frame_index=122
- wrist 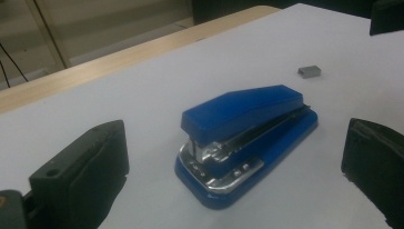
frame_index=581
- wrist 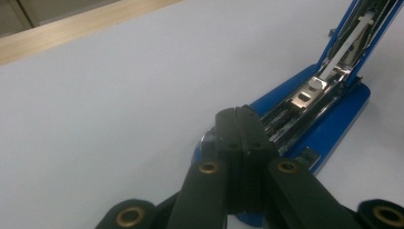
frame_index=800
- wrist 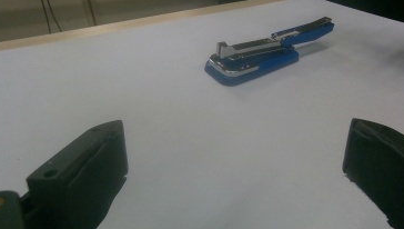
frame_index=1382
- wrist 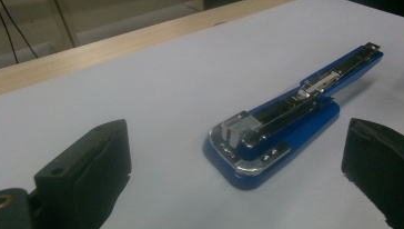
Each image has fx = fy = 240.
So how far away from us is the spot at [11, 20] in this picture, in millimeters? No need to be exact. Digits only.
1048
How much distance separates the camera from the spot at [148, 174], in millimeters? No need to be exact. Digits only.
184
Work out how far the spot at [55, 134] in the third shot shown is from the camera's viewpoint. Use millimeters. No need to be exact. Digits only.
224
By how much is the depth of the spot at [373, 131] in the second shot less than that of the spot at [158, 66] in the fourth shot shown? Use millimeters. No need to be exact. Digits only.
137
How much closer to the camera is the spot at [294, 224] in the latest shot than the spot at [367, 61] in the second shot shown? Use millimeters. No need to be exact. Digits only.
50
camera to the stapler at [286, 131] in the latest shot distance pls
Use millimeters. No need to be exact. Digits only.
194
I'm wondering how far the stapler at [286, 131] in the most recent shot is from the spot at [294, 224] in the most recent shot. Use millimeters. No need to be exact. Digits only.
70
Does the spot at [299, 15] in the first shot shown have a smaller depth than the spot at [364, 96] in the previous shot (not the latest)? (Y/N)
N.
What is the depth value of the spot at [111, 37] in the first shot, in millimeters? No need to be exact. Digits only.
1416
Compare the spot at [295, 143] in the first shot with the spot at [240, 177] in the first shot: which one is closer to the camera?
spot at [240, 177] in the first shot
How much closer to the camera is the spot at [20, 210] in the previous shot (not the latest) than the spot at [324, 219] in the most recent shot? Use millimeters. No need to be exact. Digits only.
102
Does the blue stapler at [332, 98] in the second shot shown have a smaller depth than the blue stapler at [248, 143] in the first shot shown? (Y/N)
Y.
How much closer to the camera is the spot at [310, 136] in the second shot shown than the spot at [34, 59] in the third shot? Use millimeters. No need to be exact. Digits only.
191
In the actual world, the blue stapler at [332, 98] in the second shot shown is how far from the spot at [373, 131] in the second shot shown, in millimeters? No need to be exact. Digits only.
41
